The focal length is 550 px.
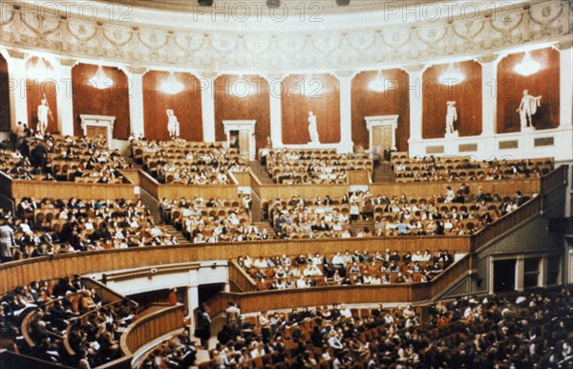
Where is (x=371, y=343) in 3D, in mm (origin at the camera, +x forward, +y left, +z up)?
(8273, -1279, -2378)

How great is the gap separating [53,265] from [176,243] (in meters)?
2.95

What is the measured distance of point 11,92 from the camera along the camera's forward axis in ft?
42.8

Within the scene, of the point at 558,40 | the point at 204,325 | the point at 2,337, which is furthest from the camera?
the point at 558,40

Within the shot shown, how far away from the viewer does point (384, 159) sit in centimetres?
1588

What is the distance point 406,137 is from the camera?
16141 mm

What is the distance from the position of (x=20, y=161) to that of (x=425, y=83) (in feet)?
35.4

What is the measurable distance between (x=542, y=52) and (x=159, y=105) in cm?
1027

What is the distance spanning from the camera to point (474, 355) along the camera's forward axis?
771cm

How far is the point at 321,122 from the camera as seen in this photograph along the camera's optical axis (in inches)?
651

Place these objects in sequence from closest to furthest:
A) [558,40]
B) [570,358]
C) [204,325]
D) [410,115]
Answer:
1. [570,358]
2. [204,325]
3. [558,40]
4. [410,115]

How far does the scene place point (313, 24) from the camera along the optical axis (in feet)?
52.3

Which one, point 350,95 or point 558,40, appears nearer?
point 558,40

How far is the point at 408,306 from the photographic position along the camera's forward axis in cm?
1044

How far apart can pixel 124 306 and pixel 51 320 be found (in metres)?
1.56

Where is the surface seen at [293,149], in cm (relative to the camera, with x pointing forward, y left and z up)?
(1608, -21, 101)

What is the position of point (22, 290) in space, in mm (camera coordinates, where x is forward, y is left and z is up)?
(6727, 3211, -1283)

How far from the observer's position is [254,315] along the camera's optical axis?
10.2 metres

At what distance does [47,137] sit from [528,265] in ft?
34.7

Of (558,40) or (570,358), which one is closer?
(570,358)

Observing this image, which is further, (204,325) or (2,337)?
(204,325)

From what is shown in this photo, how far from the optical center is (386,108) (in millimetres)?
16344

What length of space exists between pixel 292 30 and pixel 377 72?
2.77 m
